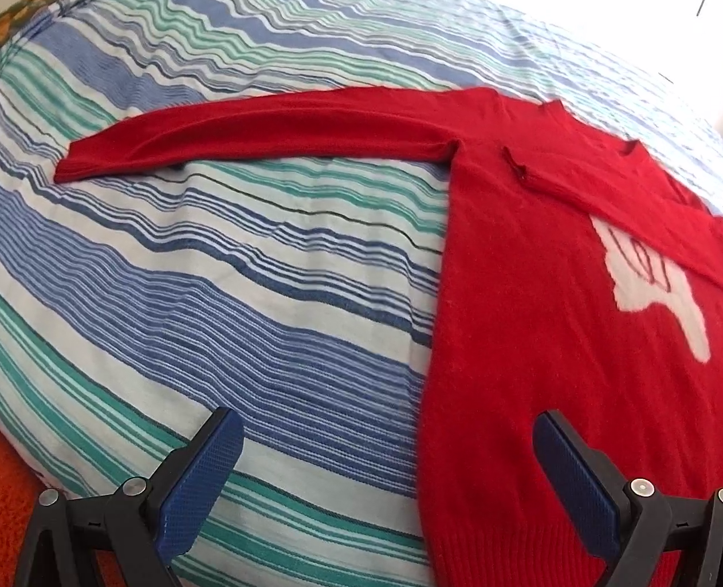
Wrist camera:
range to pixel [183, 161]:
0.216 metres
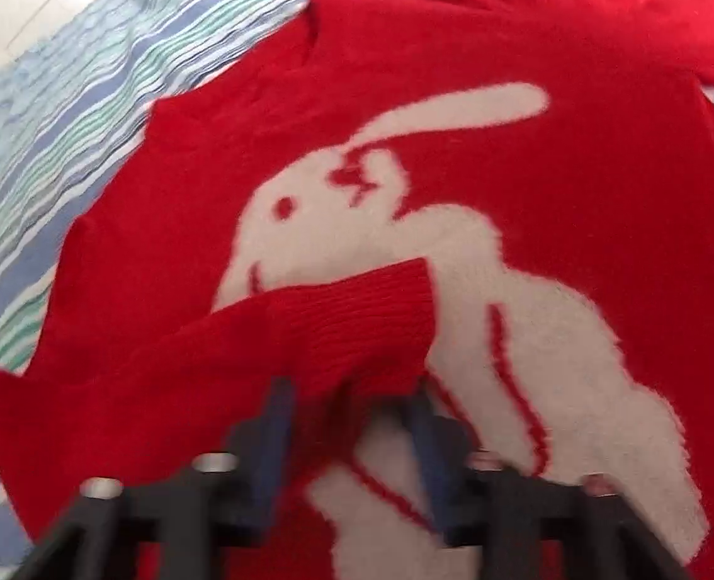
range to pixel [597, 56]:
0.128 metres
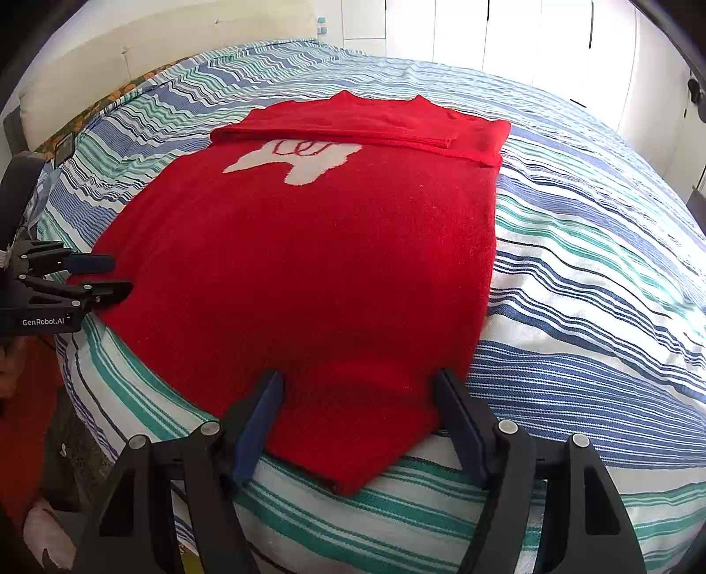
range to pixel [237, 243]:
0.144 metres
